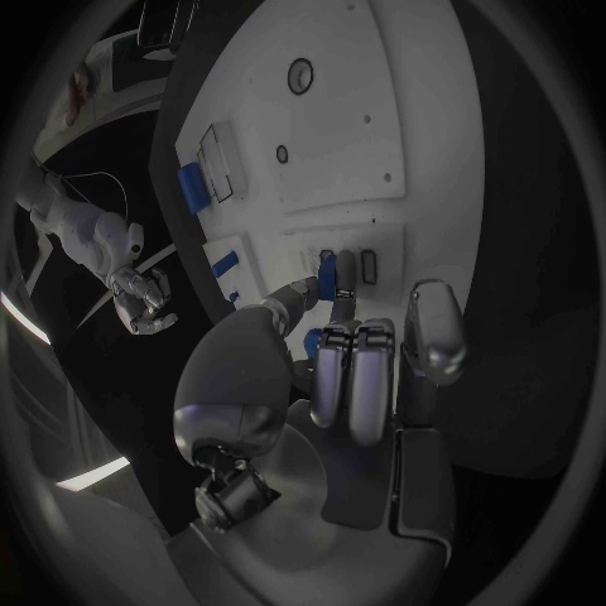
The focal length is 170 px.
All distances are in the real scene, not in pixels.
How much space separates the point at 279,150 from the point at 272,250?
3.66 inches

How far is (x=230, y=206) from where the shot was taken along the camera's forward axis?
199 mm

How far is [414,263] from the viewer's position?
107 millimetres

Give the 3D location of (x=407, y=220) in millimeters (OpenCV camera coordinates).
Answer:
(67, -44, 97)

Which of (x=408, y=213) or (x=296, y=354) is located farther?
(x=296, y=354)

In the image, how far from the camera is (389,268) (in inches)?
4.46

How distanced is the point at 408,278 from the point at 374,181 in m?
0.062

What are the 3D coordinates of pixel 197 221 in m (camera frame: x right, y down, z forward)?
(-0.220, -0.134, 0.292)

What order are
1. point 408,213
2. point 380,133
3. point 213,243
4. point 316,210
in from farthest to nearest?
point 213,243
point 316,210
point 408,213
point 380,133

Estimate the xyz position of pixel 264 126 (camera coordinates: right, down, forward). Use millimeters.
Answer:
(-34, -118, 111)

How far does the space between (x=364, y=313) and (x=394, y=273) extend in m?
0.052

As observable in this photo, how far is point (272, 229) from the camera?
0.578 ft

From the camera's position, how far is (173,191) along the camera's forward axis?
30.3cm

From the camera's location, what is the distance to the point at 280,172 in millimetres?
126

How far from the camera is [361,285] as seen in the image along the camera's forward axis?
136mm

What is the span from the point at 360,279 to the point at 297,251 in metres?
0.063

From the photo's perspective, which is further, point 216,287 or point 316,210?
point 216,287

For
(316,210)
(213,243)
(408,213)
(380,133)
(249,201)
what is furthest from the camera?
(213,243)

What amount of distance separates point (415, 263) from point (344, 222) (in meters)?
0.060

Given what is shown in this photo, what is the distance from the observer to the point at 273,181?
0.442 feet

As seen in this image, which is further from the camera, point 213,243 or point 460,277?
point 213,243

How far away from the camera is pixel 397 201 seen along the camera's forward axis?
0.095m

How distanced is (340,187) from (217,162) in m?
0.140
